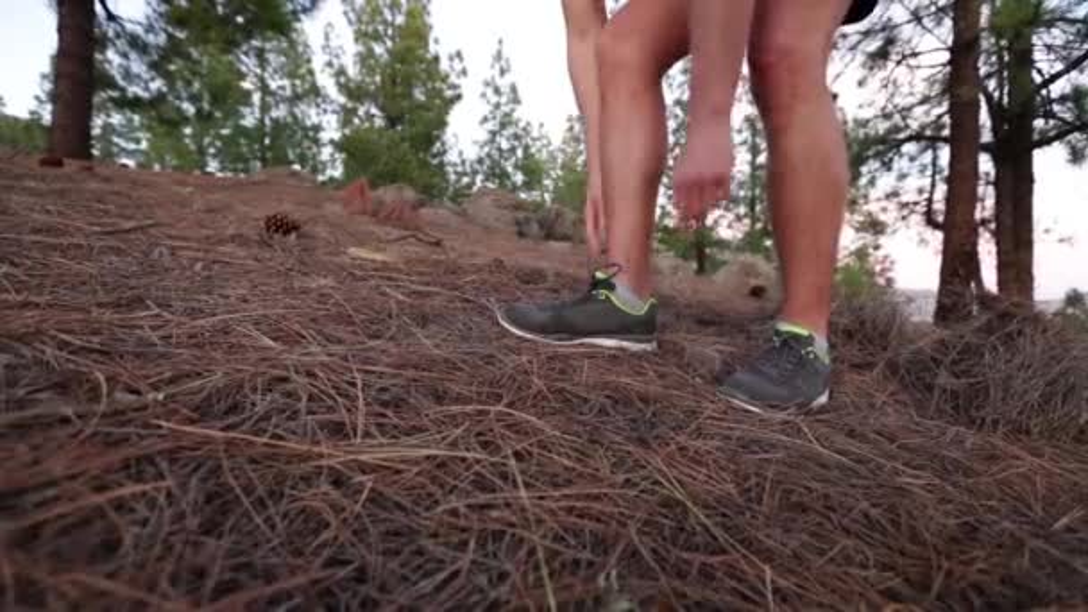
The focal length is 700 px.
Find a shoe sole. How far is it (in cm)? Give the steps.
Pixel: (580, 340)
Opposite edges: (500, 324), (655, 349)
Apparent size = sqrt((655 - 500)^2 + (349 - 324)^2) = 157 px
Physical size: about 27.1 cm
Depth = focal length * physical size / apparent size = 700 * 27.1 / 157 = 120.8 cm
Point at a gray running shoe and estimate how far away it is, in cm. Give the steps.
Pixel: (586, 319)
Opposite edges: (500, 317), (655, 323)
Apparent size = sqrt((655 - 500)^2 + (323 - 317)^2) = 155 px
Physical size: about 26.9 cm
Depth = focal length * physical size / apparent size = 700 * 26.9 / 155 = 121.5 cm
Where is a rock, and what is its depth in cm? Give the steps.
Pixel: (385, 203)
Opposite edges: (340, 194), (417, 212)
Apparent size = sqrt((417 - 340)^2 + (212 - 194)^2) = 79 px
Physical size: about 41.5 cm
Depth = focal length * physical size / apparent size = 700 * 41.5 / 79 = 367.7 cm
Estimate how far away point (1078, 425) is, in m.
1.108
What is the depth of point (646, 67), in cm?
121.5
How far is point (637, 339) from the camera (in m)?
1.206
